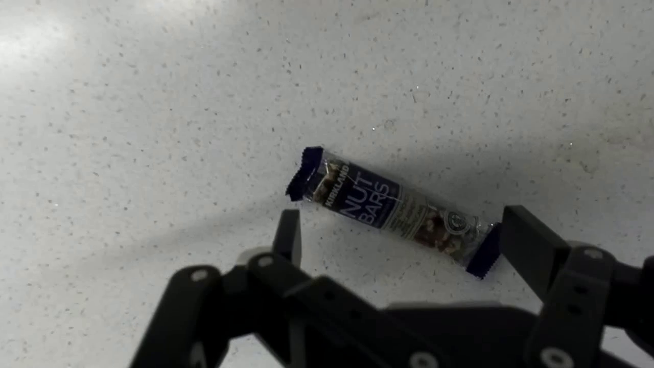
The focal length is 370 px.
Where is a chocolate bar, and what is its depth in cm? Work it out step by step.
Pixel: (332, 183)
Endpoints: (388, 233), (407, 187)
Size in pixels = sqrt((407 - 388)^2 + (233 - 187)^2) = 50 px
Real size: about 3.4 cm
Distance from the camera = focal length * real size / size in pixels = 370 * 3.4 / 50 = 25.2 cm
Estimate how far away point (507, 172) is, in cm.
27.3
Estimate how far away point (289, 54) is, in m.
0.246
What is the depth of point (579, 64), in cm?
25.7
